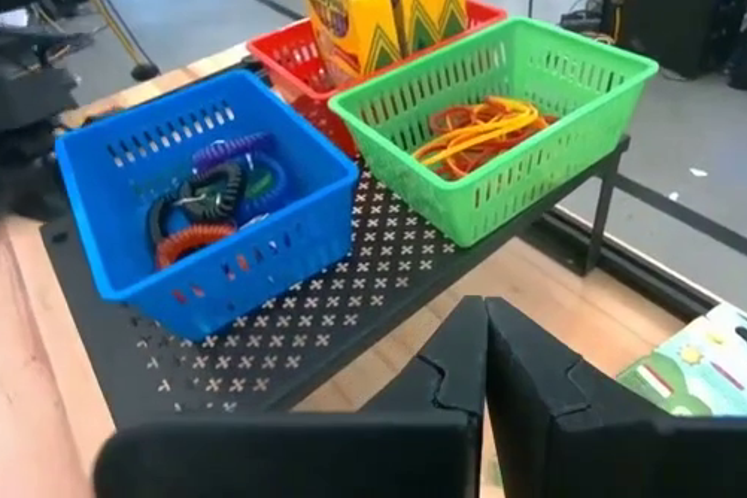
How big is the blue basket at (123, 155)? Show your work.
Physical size: about 11.2 cm
Edge pixels: (87, 254), (341, 153)
Apparent size = sqrt((341 - 87)^2 + (254 - 153)^2) = 273 px
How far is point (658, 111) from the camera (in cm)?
203.4
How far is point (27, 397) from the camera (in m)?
0.373
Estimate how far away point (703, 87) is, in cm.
213.6
